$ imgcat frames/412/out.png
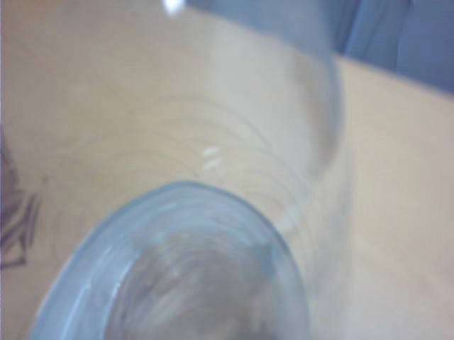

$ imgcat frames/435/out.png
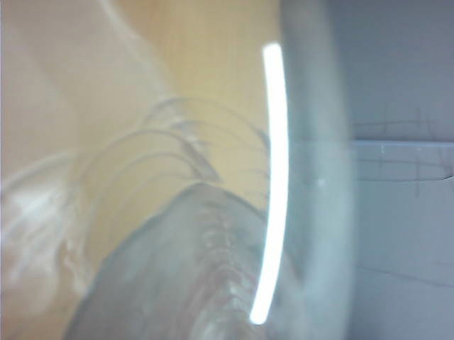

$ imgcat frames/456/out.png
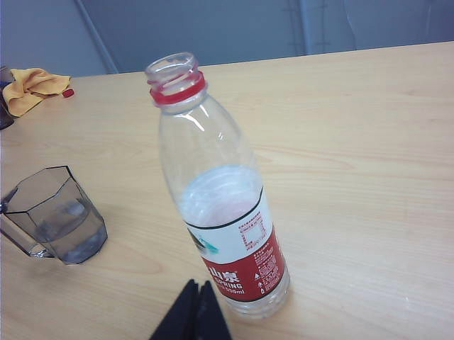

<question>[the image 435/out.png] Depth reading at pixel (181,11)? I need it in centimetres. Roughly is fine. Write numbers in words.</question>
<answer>Twenty-nine centimetres</answer>
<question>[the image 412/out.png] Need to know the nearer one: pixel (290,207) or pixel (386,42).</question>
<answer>Pixel (290,207)</answer>
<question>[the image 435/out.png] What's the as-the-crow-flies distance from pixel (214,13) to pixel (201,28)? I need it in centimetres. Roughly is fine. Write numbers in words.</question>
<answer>Four centimetres</answer>
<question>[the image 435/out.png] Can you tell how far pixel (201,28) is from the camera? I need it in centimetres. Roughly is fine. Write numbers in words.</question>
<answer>Thirty-two centimetres</answer>
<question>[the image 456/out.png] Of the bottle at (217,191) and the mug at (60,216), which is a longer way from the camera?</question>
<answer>The mug</answer>
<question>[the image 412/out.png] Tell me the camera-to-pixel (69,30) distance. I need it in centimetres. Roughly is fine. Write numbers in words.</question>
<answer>Fifty-five centimetres</answer>
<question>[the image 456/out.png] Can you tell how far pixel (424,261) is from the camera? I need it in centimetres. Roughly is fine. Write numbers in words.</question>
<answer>Twenty-nine centimetres</answer>
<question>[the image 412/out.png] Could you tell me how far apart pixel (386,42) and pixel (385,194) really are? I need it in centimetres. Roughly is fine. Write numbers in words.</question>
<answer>One hundred fifty-three centimetres</answer>
